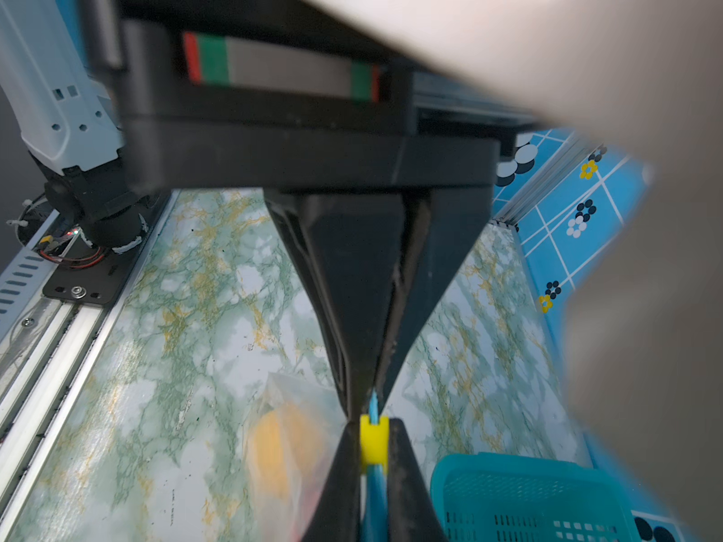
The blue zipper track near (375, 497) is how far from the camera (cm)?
That's 8.0cm.
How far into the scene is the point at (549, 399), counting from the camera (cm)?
About 56.9cm.
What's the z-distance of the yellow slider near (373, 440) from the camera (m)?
Its depth is about 0.087m.
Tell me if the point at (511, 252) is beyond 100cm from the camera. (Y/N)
N
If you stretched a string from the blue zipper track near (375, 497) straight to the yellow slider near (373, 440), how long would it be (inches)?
0.5in or so.
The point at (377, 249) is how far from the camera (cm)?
I'd say 7.0cm.
